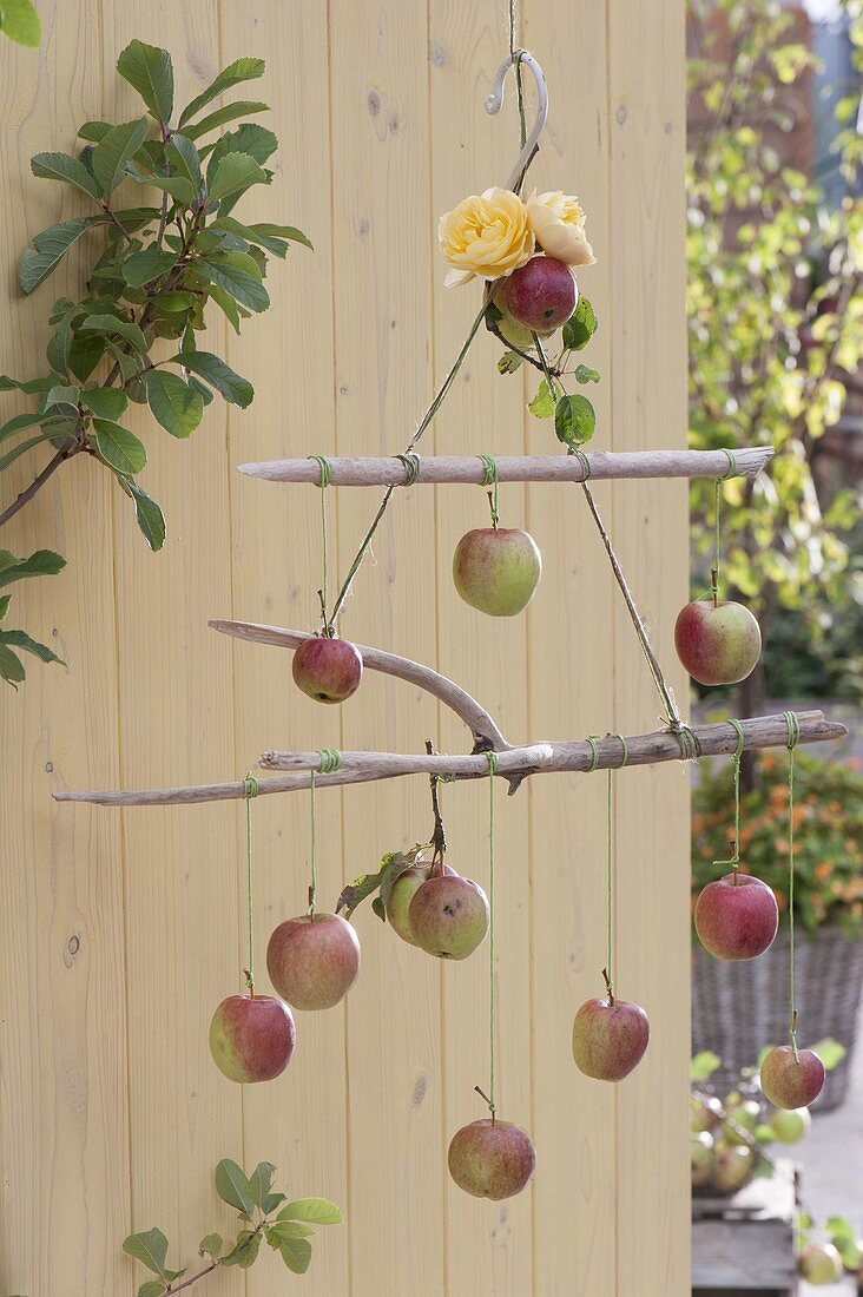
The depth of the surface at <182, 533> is 1.80m.
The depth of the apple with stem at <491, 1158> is 1.49m.
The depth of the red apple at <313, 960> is 1.46m.
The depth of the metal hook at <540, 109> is 1.53m.
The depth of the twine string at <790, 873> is 1.66m.
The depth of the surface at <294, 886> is 1.89m.
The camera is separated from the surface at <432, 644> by 1.99m.
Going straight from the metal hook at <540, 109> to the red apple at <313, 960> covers 0.64m.
